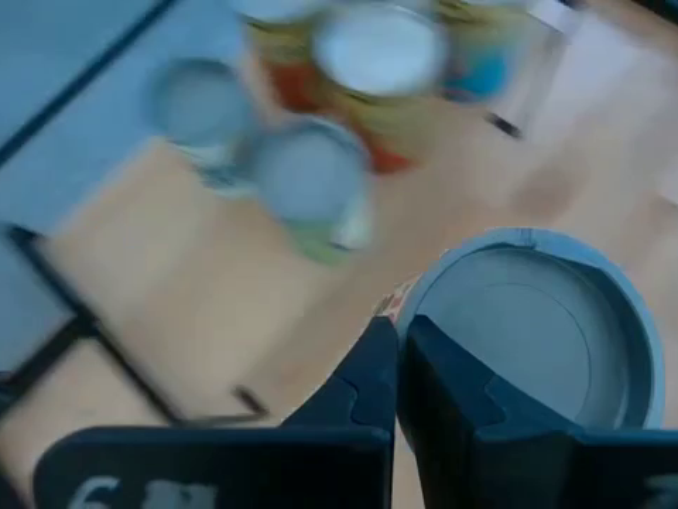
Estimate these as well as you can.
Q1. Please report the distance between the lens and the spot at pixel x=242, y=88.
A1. 284 mm.

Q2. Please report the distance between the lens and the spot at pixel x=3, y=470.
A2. 462 mm.

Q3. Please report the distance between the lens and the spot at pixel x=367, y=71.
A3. 255 mm.

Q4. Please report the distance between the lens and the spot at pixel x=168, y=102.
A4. 286 mm.

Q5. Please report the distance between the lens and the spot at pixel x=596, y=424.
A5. 111 mm.

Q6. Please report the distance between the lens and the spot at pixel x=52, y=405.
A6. 476 mm.

